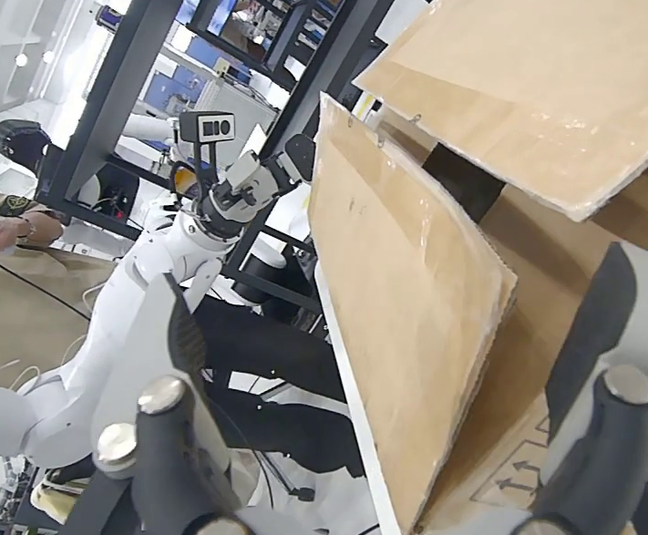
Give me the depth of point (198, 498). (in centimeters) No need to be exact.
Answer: approximately 7 cm
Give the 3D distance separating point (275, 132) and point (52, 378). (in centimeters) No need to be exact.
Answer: approximately 68 cm
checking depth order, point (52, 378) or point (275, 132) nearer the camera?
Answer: point (52, 378)
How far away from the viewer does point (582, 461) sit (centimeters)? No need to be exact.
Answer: approximately 6 cm
